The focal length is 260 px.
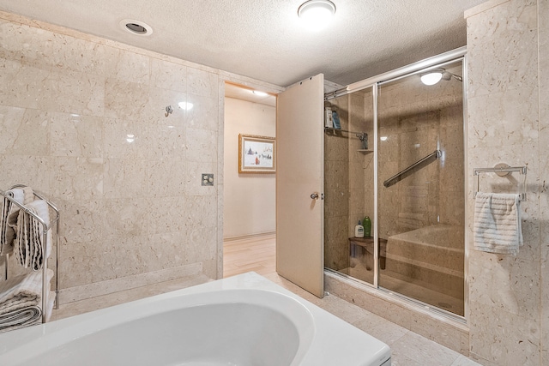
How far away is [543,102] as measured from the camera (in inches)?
52.5

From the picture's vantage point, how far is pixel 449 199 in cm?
225

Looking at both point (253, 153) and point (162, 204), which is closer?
point (162, 204)

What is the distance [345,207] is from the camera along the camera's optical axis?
9.17 feet

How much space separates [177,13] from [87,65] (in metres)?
0.86

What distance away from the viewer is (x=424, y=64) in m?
1.92

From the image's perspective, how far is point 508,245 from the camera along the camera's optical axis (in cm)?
133

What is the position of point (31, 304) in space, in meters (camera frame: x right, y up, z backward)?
(-1.06, -0.53, -1.12)

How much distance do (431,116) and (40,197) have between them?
3.19 metres

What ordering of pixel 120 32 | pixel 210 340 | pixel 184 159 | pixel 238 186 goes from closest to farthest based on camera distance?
pixel 210 340 → pixel 120 32 → pixel 184 159 → pixel 238 186

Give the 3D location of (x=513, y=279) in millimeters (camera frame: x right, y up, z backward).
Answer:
(1321, -536, -1424)

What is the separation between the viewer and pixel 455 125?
7.35ft

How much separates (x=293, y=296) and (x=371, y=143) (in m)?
1.82

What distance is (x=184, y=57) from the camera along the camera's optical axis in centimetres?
233

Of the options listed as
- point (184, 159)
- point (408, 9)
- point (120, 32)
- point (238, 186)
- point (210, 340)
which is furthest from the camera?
point (238, 186)

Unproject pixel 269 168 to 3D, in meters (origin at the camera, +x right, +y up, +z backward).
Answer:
(-0.09, 0.27, -4.84)

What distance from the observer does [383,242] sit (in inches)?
101

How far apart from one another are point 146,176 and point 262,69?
149cm

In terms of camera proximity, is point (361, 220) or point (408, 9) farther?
point (361, 220)

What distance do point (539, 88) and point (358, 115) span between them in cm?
140

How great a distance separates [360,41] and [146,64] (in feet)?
5.83

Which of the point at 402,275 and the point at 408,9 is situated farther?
the point at 402,275

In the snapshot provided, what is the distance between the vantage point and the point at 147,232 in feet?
7.20
